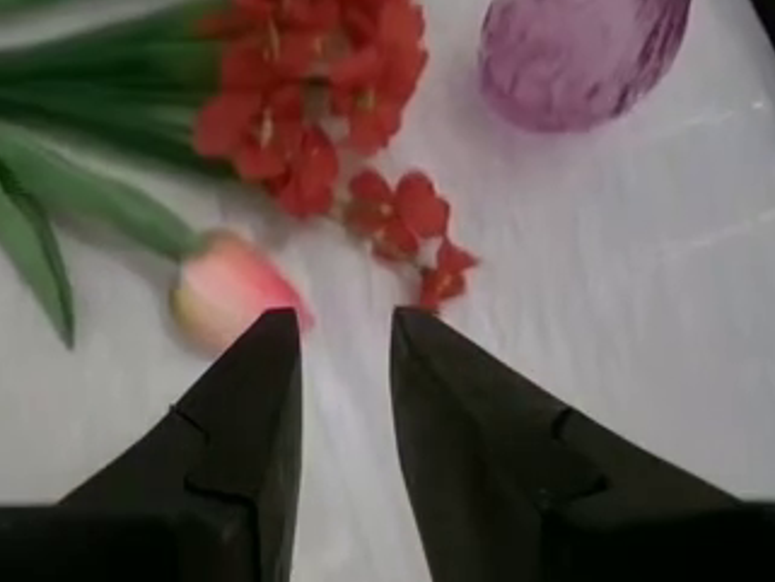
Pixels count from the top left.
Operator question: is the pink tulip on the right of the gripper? No
